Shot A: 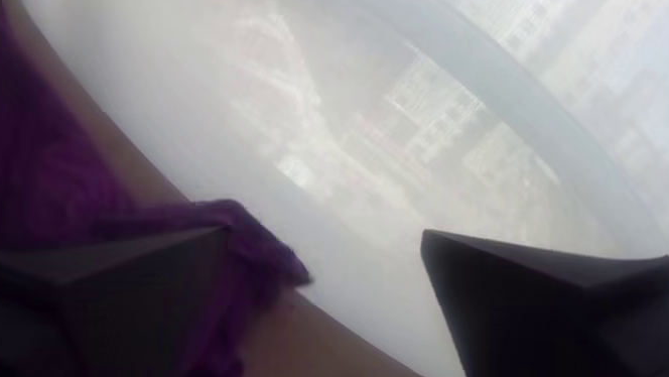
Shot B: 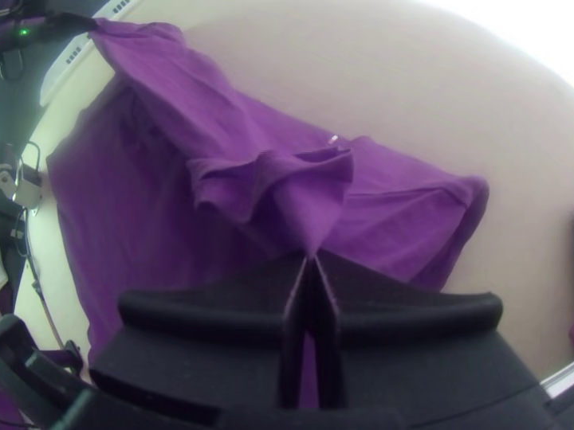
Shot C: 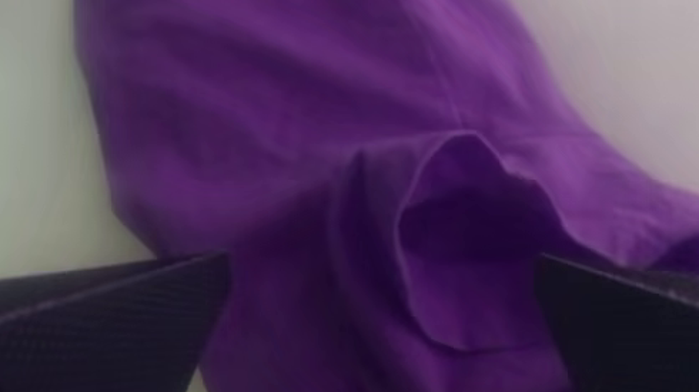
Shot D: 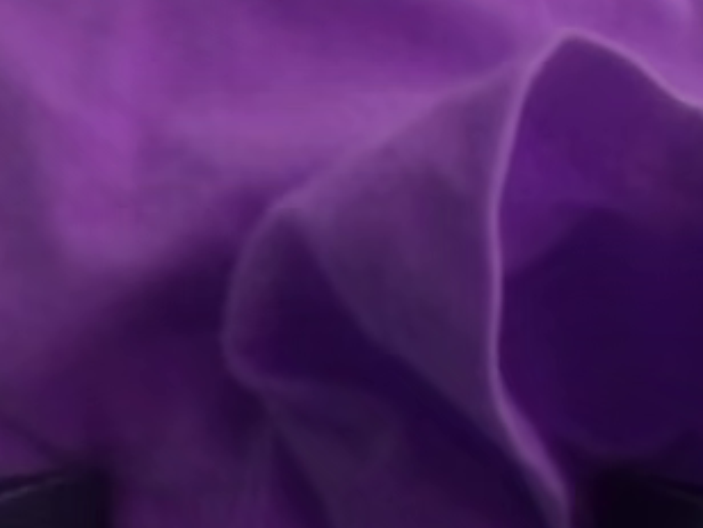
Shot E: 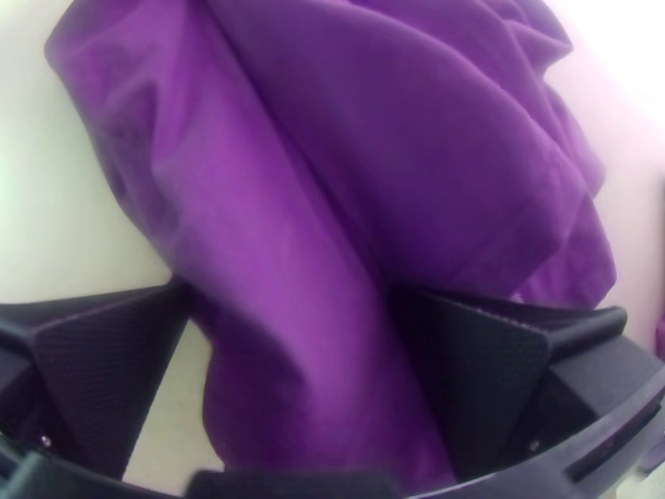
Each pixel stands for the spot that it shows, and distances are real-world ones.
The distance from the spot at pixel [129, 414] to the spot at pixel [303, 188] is 8.7 cm.
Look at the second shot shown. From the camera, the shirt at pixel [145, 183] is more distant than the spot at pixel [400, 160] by 6.5 cm.
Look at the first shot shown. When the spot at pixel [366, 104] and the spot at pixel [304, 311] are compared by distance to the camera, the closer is the spot at pixel [304, 311].
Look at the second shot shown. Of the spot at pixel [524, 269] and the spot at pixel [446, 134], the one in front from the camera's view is the spot at pixel [524, 269].
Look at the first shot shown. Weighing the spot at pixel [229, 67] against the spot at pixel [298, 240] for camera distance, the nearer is the spot at pixel [298, 240].
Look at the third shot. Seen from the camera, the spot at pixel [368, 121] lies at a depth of 15.3 cm.
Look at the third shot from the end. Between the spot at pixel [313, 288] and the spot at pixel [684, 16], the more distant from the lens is the spot at pixel [684, 16].
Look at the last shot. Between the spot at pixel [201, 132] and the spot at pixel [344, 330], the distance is 7.7 cm.
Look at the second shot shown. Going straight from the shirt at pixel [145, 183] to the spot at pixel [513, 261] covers 38.1 cm.
